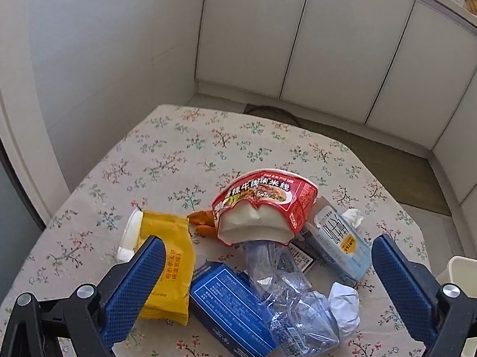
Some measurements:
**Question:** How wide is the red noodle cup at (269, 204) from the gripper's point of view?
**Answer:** It's about 12.0 centimeters across.

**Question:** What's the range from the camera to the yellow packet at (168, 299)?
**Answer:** That's 21.8 centimeters.

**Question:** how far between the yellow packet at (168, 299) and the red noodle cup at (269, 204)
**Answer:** Close to 14.7 centimeters.

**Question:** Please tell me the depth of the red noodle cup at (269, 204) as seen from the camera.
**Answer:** The camera is 26.6 centimeters from the red noodle cup at (269, 204).

